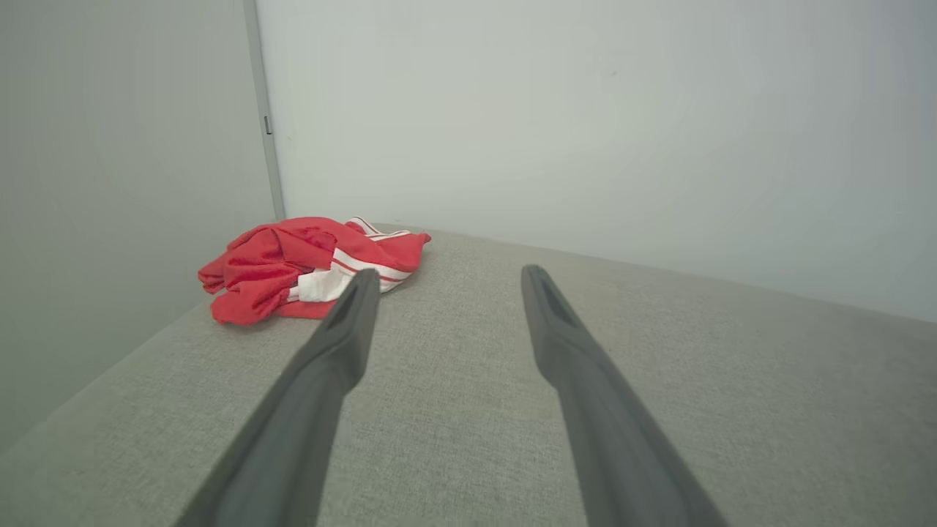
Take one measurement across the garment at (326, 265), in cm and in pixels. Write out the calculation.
True size ≈ 27.0 cm
Edge pixels: (198, 279), (421, 256)
Apparent size = sqrt((421 - 198)^2 + (279 - 256)^2) = 224 px
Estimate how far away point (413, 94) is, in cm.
64.8
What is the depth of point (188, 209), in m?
0.596
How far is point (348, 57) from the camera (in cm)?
64.2
